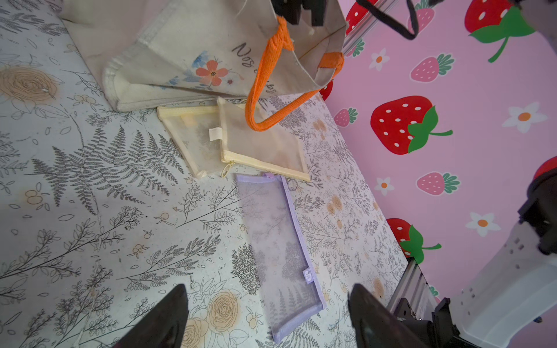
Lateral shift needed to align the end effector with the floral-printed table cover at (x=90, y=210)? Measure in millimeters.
Just about 184 millimeters left.
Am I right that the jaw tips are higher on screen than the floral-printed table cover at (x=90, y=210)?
No.
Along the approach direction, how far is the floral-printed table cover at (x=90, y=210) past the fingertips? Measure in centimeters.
10.1 centimeters from the fingertips.
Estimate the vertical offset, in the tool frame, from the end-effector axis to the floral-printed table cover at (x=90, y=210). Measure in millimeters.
It's 26 millimeters down in the gripper's frame.
